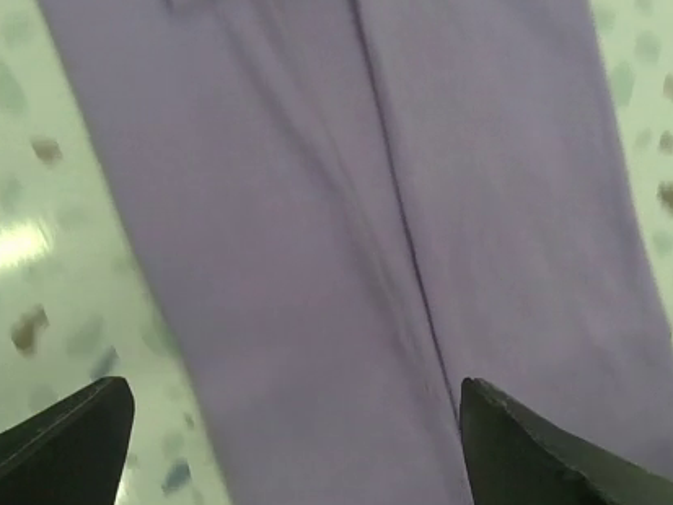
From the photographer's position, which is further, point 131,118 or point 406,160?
point 406,160

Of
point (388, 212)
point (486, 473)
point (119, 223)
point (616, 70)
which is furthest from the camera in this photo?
point (616, 70)

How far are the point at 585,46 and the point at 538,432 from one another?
270mm

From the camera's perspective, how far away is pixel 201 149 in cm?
27.7

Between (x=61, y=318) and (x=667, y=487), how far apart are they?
240 millimetres

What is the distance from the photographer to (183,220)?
0.275 meters

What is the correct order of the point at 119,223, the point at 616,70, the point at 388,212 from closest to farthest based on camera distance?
1. the point at 119,223
2. the point at 388,212
3. the point at 616,70

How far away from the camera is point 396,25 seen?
29.8 centimetres

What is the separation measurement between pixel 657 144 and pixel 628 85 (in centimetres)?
3.4

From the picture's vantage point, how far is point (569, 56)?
32.0cm

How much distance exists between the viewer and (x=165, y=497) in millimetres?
271

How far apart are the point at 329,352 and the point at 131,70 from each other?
14.9cm

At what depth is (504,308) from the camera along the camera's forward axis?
31.0 cm

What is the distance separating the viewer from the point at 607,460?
0.094m

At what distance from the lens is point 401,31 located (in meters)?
0.299

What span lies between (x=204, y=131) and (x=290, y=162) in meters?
0.040

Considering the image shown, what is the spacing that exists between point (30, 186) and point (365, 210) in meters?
0.144

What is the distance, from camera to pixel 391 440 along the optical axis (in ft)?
0.971

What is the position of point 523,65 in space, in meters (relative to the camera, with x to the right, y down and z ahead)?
(0.091, -0.090, 0.314)

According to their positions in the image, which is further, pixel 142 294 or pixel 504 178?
pixel 504 178

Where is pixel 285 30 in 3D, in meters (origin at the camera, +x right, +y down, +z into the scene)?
(-0.023, -0.098, 0.286)

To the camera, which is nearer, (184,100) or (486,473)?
(486,473)

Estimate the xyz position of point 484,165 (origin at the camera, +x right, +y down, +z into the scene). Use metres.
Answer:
(0.071, -0.042, 0.308)
